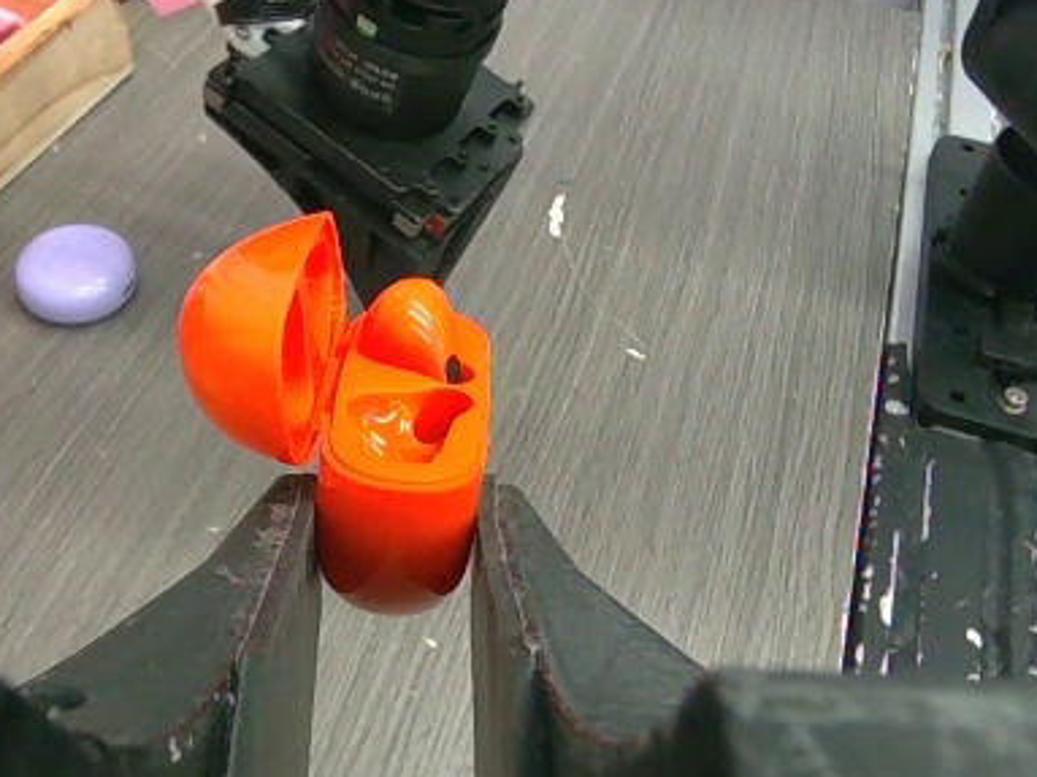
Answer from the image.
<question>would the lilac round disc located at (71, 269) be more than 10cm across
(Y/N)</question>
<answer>N</answer>
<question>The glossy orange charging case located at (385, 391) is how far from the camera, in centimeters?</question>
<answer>13.7cm</answer>
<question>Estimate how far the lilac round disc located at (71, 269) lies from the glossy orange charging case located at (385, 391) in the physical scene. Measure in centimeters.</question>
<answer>32.4cm</answer>
